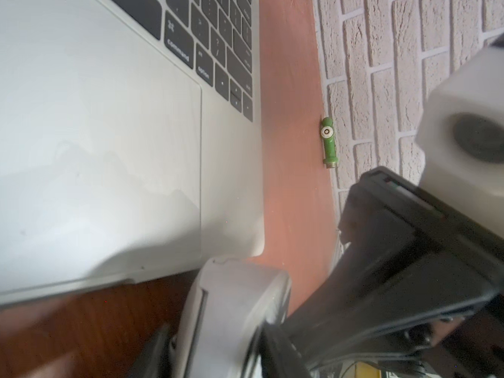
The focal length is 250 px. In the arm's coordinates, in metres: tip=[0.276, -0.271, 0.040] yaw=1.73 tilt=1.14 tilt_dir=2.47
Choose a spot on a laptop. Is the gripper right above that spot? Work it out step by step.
Laptop: at (64, 167)
Spot straight below the gripper: (163, 322)
Gap right in the image ≈ -0.050 m
Gap up in the image ≈ 0.053 m
Image right, in the arm's axes = (cos(yaw), sin(yaw)) = (cos(1.73), sin(1.73)) = (-0.159, 0.987)
Image up, in the arm's axes = (-sin(yaw), cos(yaw)) = (-0.987, -0.159)
Move = gap right × image right + gap up × image up = -0.050 × (-0.159, 0.987) + 0.053 × (-0.987, -0.159) = (-0.044, -0.058) m
New position = tip + move = (0.276, -0.271) + (-0.044, -0.058) = (0.232, -0.329) m
Distance to move = √((-0.044)² + (-0.058)²) = 0.073 m
Lined up (within 0.02 m)? 0.073 ≥ 0.02, so no
